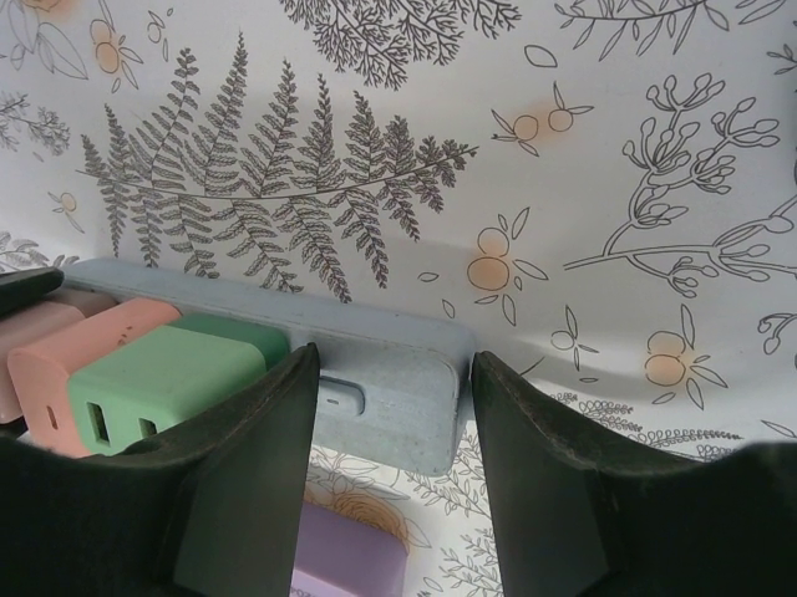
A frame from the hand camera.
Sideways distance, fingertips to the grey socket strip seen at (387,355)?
left: 0.002 m
